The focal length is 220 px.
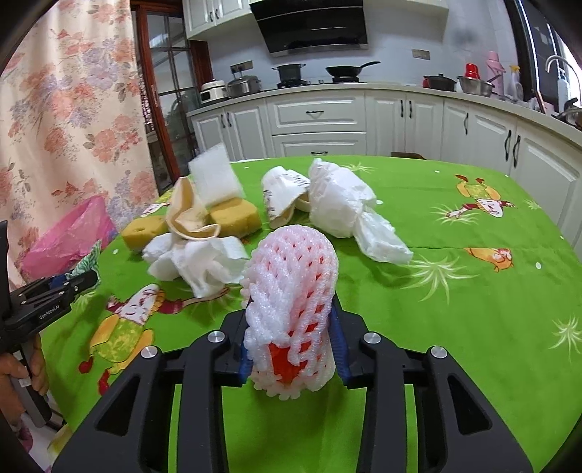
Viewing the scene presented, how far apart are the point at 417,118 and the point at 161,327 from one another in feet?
5.694

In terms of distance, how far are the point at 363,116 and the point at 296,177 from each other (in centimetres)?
144.4

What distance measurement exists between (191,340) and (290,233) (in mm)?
129

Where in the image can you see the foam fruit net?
(291,309)

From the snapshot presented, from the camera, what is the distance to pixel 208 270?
18.0 centimetres

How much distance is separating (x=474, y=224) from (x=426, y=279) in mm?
133

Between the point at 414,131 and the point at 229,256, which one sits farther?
the point at 414,131

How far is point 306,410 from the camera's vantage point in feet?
0.358

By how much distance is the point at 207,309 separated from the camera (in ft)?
0.605

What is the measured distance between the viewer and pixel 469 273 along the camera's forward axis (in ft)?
0.539

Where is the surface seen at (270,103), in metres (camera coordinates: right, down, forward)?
(-0.164, -1.046, 1.476)

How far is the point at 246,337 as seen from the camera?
3.25 inches

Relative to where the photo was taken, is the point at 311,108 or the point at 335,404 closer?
the point at 335,404

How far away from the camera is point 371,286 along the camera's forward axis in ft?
0.583

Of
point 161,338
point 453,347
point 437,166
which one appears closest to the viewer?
point 453,347

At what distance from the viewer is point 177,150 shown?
188.1 cm

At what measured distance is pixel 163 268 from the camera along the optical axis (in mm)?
183

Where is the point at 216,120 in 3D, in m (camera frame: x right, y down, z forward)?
(-0.654, -1.035, 1.663)
